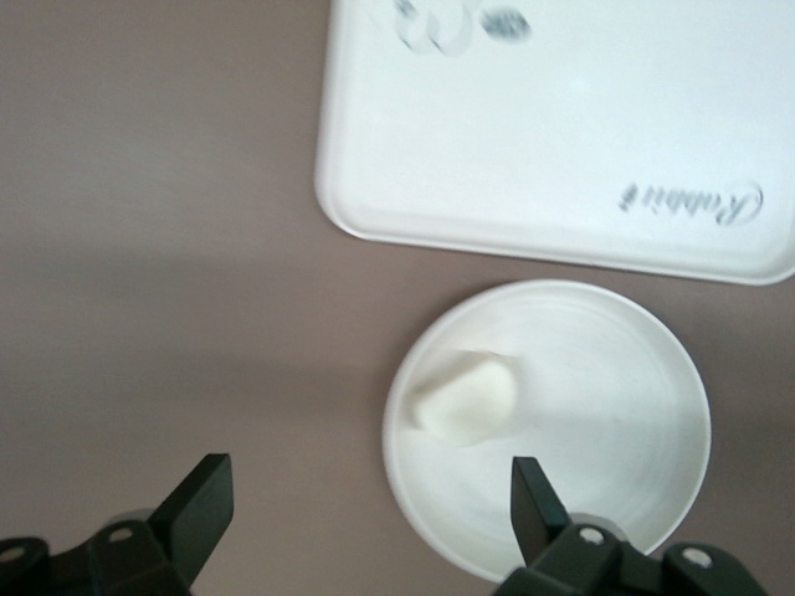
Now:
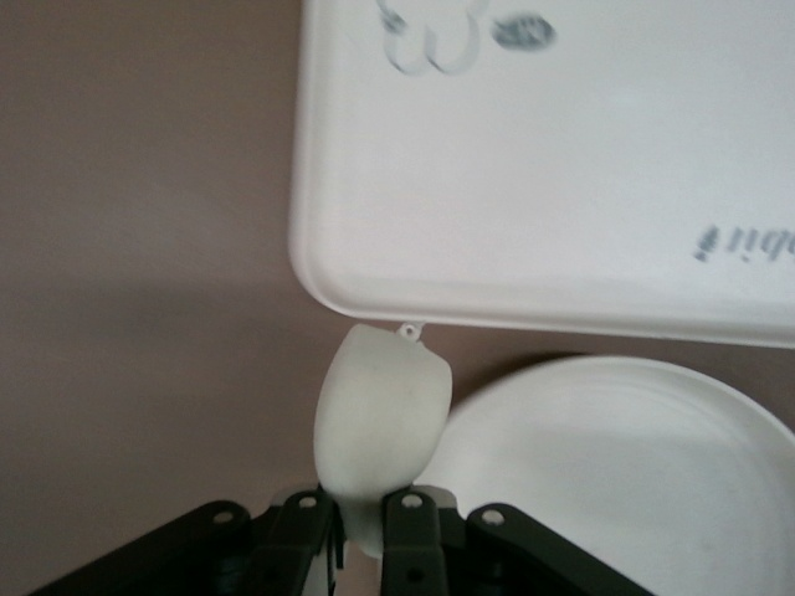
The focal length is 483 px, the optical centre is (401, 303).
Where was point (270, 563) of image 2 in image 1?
on the gripper
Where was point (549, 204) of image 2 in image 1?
[516, 160]
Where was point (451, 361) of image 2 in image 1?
[435, 278]
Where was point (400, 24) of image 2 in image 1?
[411, 9]
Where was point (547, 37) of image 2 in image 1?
[523, 31]
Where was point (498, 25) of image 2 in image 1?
[487, 17]
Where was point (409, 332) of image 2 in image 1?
[405, 253]
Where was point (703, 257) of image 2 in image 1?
[625, 207]
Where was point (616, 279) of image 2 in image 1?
[562, 221]
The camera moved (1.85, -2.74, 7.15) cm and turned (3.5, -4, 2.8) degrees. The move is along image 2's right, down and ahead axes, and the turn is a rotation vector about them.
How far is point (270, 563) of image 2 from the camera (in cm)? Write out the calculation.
Same point in image 1: it moves with the camera, so can't triangulate
Estimated depth ≈ 9.2 cm
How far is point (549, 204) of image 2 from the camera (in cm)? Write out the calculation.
Same point in image 1: (516, 160)
Lens distortion: small
With the camera's turn undone = (516, 160) rotated by (-3.5, 4, -2.8) degrees = (544, 183)
Parallax in y = 183 - 204 = -21 px
Pixels from centre = 183 - 303 = -120 px
Depth = (focal length × move down - pixels from centre × move ahead) / parallax = (483 × (-2.74) - (-120) × 7.15) / (-21) = (-1323.42 - (-858)) / (-21) = -465.42 / (-21) = 22.2 cm
